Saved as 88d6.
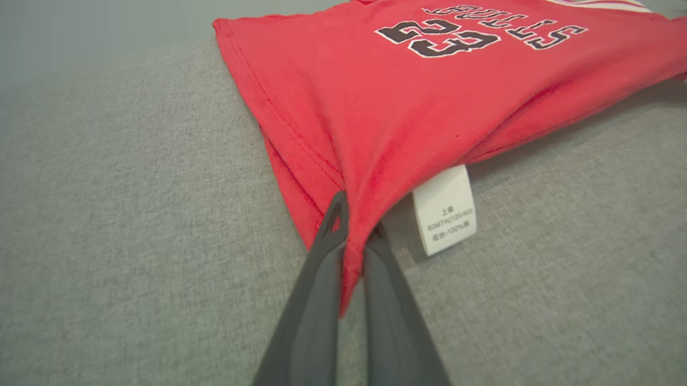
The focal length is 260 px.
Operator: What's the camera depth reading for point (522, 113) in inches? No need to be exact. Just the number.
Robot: 6
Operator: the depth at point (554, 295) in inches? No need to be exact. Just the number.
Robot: 4
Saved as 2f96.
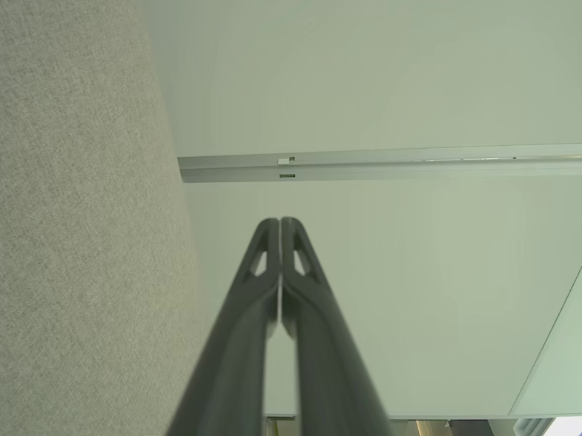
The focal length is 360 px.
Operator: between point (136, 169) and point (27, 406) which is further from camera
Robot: point (136, 169)
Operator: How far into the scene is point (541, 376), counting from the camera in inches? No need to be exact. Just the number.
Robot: 42
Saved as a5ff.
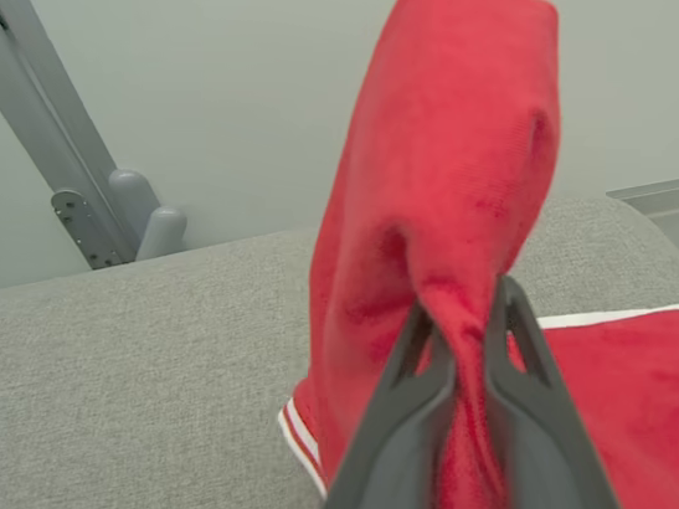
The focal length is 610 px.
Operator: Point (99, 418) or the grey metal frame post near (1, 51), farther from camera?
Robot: grey metal frame post near (1, 51)
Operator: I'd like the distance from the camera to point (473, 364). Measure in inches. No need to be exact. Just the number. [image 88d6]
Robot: 4
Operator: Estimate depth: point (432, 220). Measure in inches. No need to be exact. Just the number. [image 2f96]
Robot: 31
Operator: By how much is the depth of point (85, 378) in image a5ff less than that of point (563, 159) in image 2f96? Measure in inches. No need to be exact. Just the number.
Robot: 14
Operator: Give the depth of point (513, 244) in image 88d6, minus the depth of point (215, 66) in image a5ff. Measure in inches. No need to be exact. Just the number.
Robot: -18
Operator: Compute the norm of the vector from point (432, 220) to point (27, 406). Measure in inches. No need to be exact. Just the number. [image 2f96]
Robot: 30
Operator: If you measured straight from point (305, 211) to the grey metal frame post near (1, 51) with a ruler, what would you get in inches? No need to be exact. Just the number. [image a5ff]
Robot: 13
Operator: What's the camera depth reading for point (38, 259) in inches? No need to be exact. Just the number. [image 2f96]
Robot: 7
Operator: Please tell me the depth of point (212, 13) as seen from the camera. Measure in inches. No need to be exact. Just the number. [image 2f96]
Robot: 23
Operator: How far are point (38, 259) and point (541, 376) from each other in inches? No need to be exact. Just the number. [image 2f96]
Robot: 51
